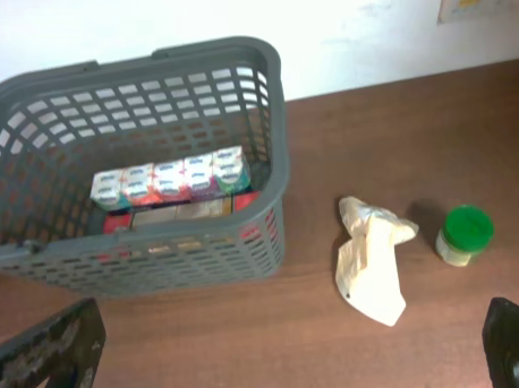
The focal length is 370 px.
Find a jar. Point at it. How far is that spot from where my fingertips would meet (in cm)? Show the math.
Where the fingertips would meet: pixel (296, 318), depth: about 9.5 cm
Jar: pixel (467, 230), depth: about 52.3 cm
Ahead = object depth - fingertip depth = 52.3 - 9.5 = 42.8 cm
Right of the fingertips: about 24.4 cm
Down from the fingertips: about 3.2 cm
Distance = sqrt(ahead^2 + right^2 + down^2) = sqrt(42.8^2 + 24.4^2 + 3.2^2) = 49.4 cm
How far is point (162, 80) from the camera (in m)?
0.54
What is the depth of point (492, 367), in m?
0.09
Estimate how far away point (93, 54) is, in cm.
68.3
